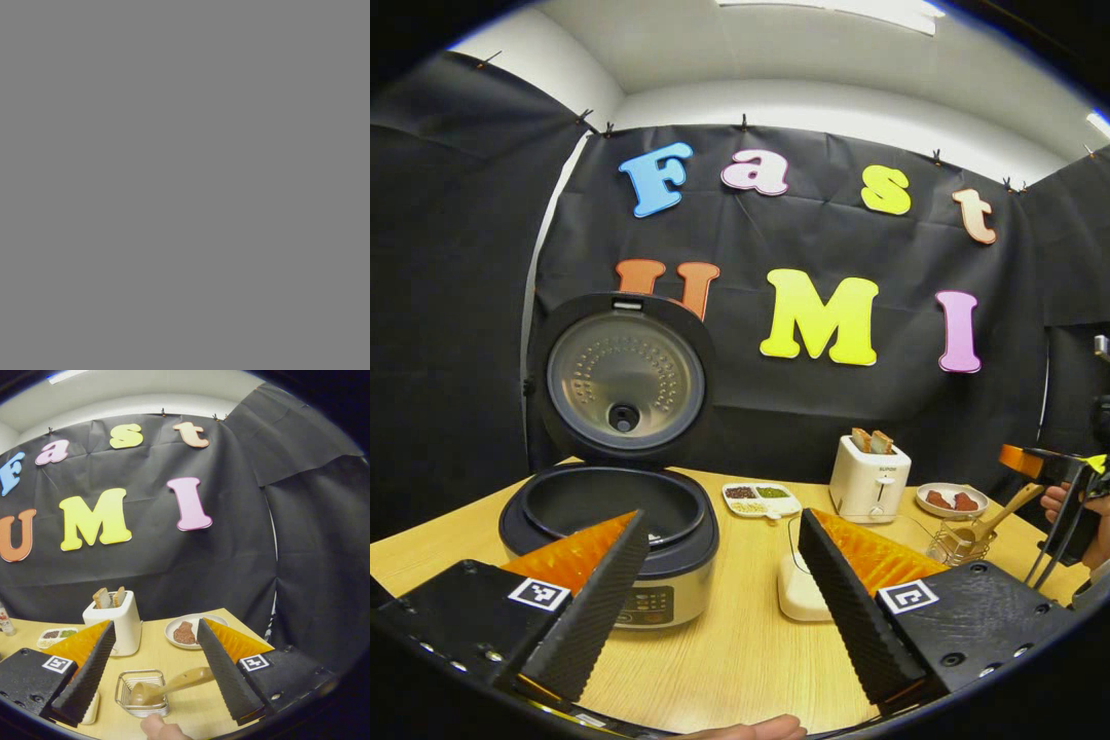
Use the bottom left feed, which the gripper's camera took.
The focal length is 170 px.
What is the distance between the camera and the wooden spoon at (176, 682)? 25.1 centimeters
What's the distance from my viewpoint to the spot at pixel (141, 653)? 36.5 centimeters
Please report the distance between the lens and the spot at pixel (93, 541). 64.4 centimeters
